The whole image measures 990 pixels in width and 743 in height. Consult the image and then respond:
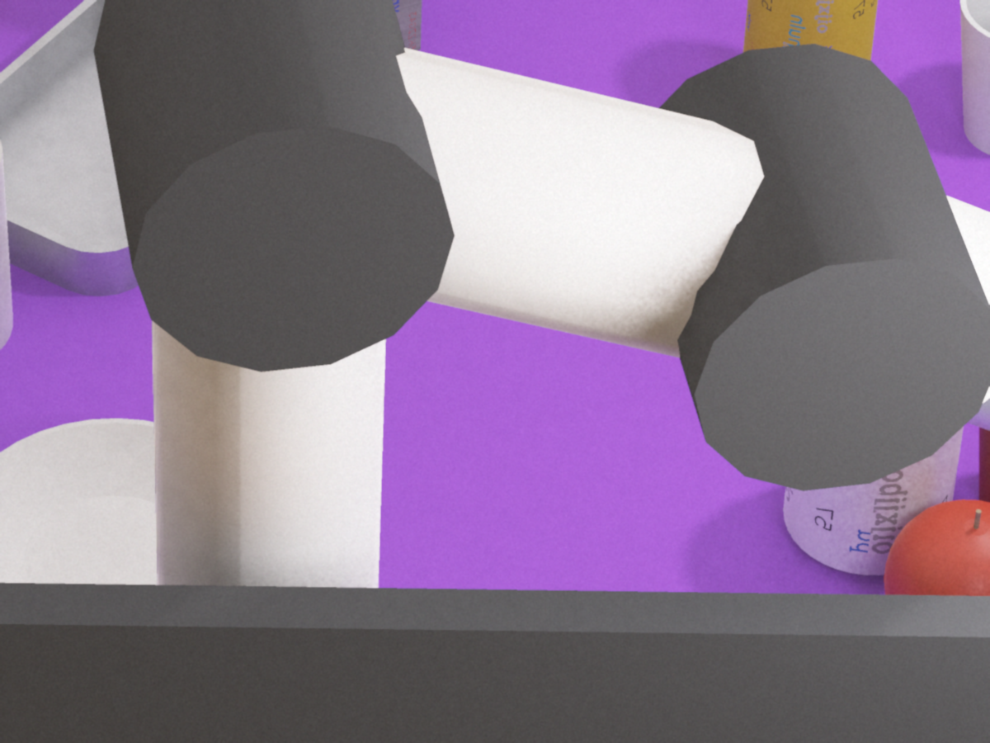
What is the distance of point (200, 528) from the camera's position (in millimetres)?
1513

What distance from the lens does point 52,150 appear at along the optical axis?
2.178m

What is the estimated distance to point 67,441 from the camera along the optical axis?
199.5 centimetres

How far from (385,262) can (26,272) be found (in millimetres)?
737

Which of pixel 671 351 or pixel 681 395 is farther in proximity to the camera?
pixel 681 395

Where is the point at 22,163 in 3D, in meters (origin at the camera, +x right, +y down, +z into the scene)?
(-0.244, -0.107, 2.170)

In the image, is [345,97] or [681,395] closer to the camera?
[345,97]

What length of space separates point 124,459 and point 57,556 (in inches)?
2.50

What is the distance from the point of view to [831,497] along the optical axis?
1.942 m

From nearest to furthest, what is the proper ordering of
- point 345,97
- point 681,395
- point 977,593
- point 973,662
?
point 345,97 < point 973,662 < point 977,593 < point 681,395

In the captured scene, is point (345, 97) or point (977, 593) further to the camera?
point (977, 593)

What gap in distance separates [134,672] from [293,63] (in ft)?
0.771

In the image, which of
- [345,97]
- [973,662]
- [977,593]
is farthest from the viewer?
[977,593]

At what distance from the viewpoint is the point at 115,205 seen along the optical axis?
2148mm

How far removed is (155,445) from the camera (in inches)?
60.14

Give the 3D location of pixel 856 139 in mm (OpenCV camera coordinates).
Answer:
(125, -80, 1451)

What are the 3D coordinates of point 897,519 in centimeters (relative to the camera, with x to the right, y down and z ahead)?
(18.6, 6.8, 194.3)

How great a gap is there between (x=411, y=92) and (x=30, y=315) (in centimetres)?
71.1

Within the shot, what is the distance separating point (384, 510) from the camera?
6.551 ft

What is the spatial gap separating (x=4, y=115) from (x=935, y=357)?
0.866 m

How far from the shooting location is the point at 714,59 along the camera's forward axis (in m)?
2.256

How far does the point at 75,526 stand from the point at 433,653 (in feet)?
1.757

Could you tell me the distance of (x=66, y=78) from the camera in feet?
7.289
